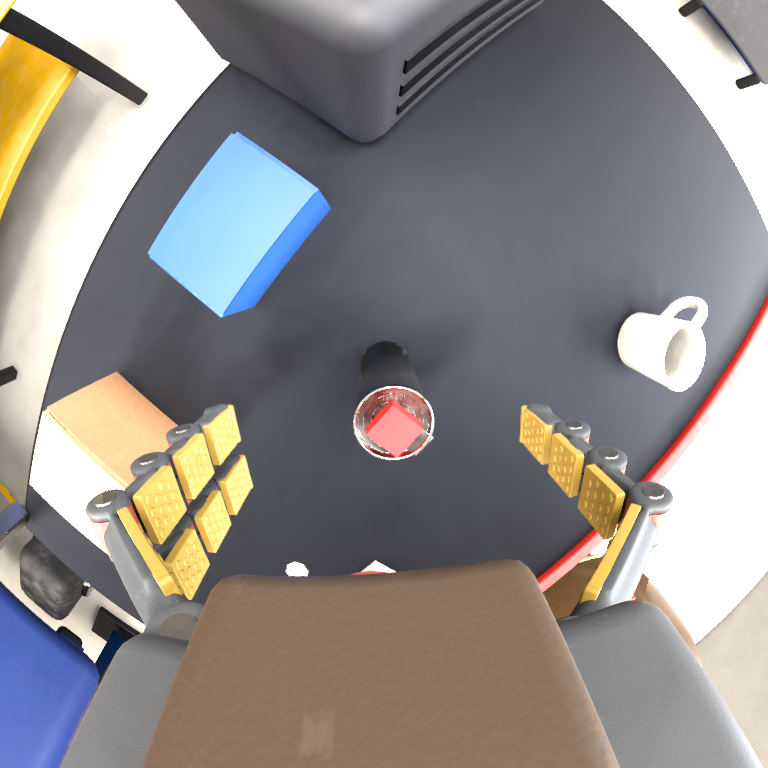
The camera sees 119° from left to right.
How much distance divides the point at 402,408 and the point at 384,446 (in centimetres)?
2.1

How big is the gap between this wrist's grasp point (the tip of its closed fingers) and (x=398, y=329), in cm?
14.3

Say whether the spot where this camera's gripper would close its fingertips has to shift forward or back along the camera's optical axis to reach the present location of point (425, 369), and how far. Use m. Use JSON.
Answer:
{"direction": "forward", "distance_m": 0.136}

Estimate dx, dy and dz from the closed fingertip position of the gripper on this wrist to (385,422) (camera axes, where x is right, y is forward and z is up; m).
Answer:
(0.002, 0.009, 0.006)

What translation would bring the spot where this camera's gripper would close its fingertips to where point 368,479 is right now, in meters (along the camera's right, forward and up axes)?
(-0.013, 0.166, -0.064)

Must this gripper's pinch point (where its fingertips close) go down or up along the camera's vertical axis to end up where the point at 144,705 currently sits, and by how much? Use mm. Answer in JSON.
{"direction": "down", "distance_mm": 19}

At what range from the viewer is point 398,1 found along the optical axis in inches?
3.68

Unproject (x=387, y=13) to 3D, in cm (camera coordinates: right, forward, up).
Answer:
(0.1, 9.6, 15.2)

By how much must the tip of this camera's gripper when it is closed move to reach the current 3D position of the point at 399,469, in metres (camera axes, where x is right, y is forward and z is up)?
(0.016, 0.164, -0.054)

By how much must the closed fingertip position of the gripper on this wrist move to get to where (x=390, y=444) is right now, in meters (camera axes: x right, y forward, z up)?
(0.005, 0.013, -0.006)

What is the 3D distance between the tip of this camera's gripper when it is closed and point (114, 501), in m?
0.114

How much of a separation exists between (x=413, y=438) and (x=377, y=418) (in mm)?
20

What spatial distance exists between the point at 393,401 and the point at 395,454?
0.027 metres

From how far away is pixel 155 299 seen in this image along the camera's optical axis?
27.7 cm

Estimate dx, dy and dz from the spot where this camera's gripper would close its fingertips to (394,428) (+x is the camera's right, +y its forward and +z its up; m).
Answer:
(0.006, 0.010, 0.003)

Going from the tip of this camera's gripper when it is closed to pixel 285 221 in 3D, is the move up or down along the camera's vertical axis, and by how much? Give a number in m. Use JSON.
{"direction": "up", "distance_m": 0.120}

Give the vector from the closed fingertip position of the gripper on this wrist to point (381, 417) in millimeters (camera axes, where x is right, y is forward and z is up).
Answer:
(0, 9, 8)

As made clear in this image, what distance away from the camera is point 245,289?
0.729 ft

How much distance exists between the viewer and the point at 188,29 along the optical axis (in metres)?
0.819

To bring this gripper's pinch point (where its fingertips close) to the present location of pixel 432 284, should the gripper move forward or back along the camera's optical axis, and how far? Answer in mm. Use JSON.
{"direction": "forward", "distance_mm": 116}
